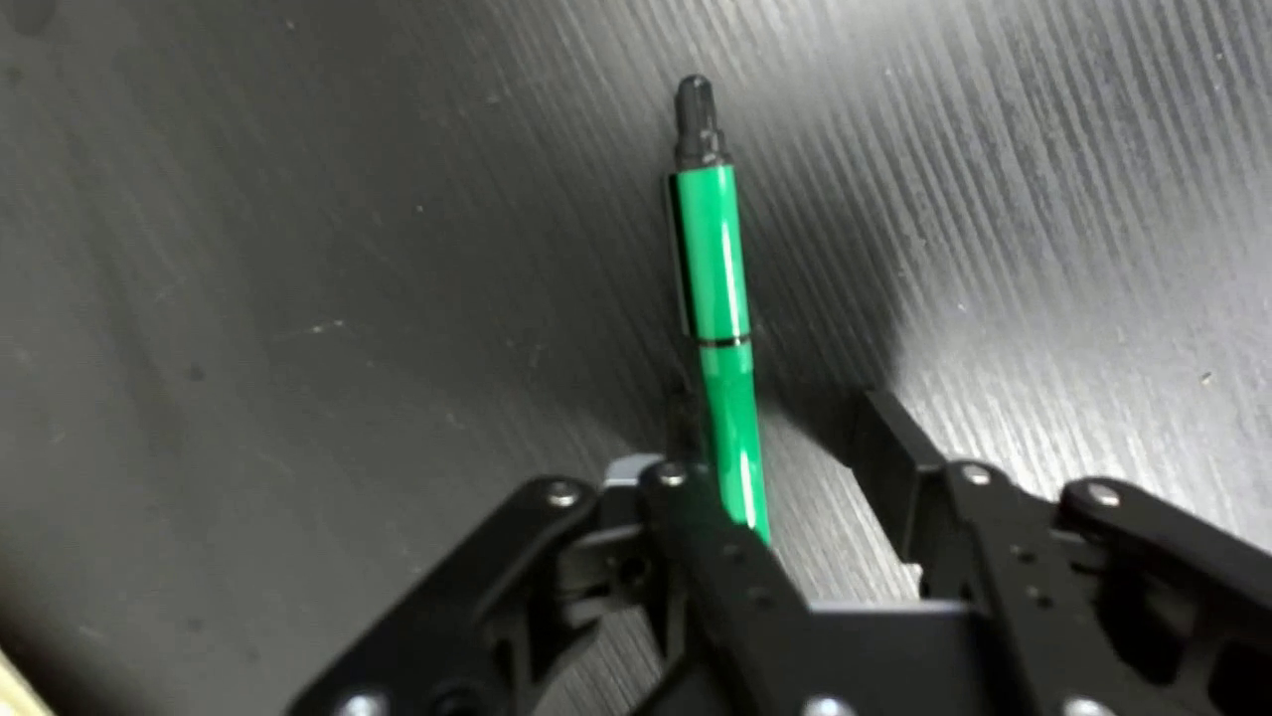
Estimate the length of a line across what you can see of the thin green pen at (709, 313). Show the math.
Real span ≈ 1.4 cm
Endpoints: (682, 316), (748, 309)
Span in pixels = √((748 - 682)² + (316 - 309)²) = 66 px
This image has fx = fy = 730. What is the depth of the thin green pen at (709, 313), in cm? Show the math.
Depth = focal length × real span / span in pixels = 730 × 1.4 / 66 = 15.5 cm
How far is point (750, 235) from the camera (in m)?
0.158
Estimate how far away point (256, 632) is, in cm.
18.6
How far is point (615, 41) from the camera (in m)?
0.149
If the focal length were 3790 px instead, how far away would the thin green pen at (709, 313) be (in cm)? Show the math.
Depth = focal length × real span / span in pixels = 3790 × 1.4 / 66 = 80.4 cm
